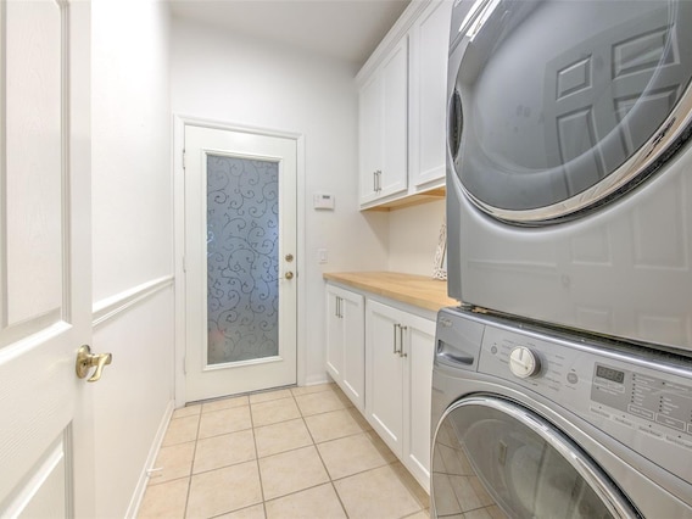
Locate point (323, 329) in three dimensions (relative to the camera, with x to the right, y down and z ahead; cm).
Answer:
(-18, 58, 251)

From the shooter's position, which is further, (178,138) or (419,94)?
(178,138)

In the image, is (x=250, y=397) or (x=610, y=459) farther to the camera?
(x=250, y=397)

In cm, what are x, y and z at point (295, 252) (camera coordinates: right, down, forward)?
(-39, -5, 243)

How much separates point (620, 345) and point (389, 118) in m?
1.91

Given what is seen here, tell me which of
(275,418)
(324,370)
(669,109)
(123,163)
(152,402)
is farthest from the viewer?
(324,370)

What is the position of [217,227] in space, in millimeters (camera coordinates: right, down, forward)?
(-931, -235, 2266)

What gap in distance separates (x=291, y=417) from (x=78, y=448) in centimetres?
152

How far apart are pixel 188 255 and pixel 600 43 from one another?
2333 millimetres

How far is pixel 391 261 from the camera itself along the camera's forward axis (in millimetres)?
2635

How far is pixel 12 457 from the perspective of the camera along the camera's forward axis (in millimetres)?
440

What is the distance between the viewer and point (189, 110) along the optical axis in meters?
2.20

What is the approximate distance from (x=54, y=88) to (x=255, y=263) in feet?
6.00

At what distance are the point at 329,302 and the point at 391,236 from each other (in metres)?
0.80

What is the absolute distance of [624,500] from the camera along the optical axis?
1.33ft

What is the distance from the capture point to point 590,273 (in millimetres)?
462

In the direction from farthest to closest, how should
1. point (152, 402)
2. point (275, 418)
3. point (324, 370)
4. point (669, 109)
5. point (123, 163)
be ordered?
point (324, 370)
point (275, 418)
point (152, 402)
point (123, 163)
point (669, 109)

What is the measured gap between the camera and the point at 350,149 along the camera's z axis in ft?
8.45

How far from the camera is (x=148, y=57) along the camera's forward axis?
60.4 inches

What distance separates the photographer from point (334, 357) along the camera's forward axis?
7.49 ft

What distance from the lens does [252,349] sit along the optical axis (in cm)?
236

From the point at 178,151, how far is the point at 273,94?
83 cm

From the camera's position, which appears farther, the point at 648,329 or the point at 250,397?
the point at 250,397
